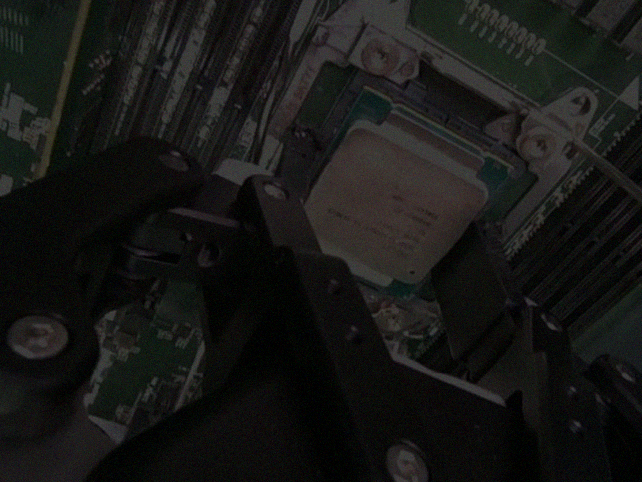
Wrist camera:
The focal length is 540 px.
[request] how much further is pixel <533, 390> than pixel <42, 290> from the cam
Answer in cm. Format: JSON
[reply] {"estimate_cm": 2.4}
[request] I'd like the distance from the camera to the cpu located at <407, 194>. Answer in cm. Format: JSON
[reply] {"estimate_cm": 14.1}
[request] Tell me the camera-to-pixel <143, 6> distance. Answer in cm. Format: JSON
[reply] {"estimate_cm": 12.2}
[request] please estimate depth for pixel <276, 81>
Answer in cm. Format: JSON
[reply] {"estimate_cm": 13.2}
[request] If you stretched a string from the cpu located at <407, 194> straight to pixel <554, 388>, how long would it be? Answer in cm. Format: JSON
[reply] {"estimate_cm": 6.4}
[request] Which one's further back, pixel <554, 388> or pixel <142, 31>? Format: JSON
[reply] {"estimate": "pixel <142, 31>"}
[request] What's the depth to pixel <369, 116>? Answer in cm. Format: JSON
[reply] {"estimate_cm": 13.2}
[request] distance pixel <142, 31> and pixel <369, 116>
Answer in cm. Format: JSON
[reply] {"estimate_cm": 5.7}
